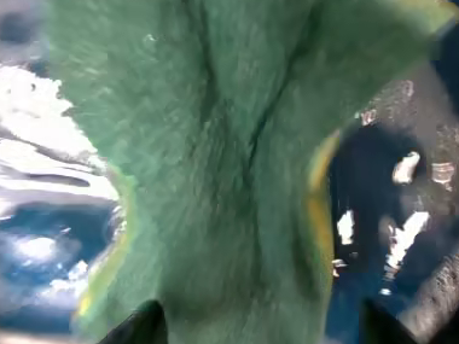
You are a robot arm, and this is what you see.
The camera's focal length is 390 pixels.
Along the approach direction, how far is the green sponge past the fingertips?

The green sponge is 0.4 inches ahead.

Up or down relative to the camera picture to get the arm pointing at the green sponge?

Up, as the camera sees it.

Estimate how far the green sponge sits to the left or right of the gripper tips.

Something like 0.3 inches left.

